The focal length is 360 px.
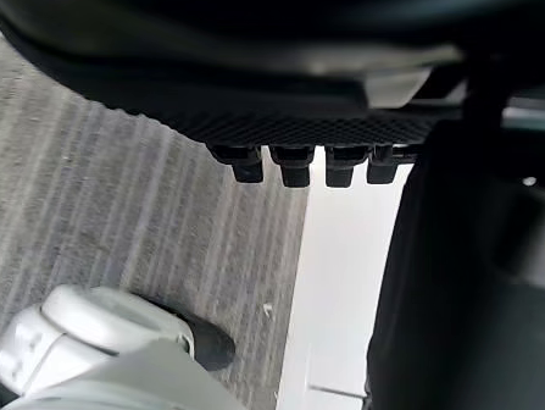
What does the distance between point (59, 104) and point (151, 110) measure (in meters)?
0.65

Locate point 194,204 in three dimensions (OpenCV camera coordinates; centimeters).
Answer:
(-13.5, 0.1, 65.5)

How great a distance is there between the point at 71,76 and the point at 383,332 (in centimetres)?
6.5

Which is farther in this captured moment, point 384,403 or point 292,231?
point 292,231

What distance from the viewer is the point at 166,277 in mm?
598

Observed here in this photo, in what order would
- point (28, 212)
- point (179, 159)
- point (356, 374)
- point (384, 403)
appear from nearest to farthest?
point (384, 403), point (356, 374), point (28, 212), point (179, 159)

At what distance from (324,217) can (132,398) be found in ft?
1.75

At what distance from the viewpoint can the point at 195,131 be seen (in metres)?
0.08

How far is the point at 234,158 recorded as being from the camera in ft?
0.40

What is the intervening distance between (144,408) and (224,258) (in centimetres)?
50.9

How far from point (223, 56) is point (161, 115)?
0.068ft

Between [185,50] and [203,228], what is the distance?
608 millimetres

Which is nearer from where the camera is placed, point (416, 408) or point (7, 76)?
point (416, 408)

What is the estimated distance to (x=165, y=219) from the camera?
2.058 ft

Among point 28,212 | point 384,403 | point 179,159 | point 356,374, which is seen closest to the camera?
point 384,403

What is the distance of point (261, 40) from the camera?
50 mm

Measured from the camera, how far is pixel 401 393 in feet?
0.18

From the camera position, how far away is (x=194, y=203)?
25.81 inches

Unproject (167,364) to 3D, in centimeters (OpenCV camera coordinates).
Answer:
(-5.6, 8.6, 19.5)

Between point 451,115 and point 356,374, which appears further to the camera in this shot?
point 356,374

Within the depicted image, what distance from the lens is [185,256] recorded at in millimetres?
621

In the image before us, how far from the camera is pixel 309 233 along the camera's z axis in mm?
699

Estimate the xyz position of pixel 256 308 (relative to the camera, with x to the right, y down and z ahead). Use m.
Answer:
(-0.029, 0.183, 0.640)
